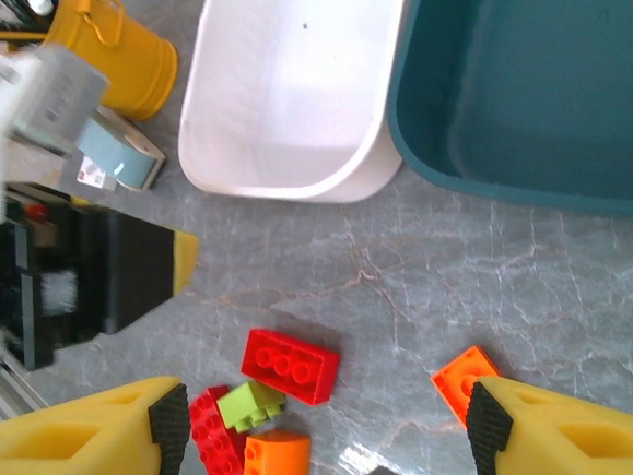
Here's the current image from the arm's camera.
Guess how far pixel (286, 260) is from the lens. Use inches. No need to be exact. Just the number.
13
Please identify which of pixel (313, 212) and pixel (88, 403) is nearest the camera.
pixel (88, 403)
Where along the depth axis is pixel (282, 110), counting from the camera (inches)? No need to be exact. Just the number.
14
What's the camera depth reading for pixel (49, 91) (inches)? No need to be exact. Just the number.
7
Depth of pixel (70, 129) from the viewer (inches)? No need to be exact. Just the number.
7
Less than 4.6in between the lens and pixel (564, 449)?
yes
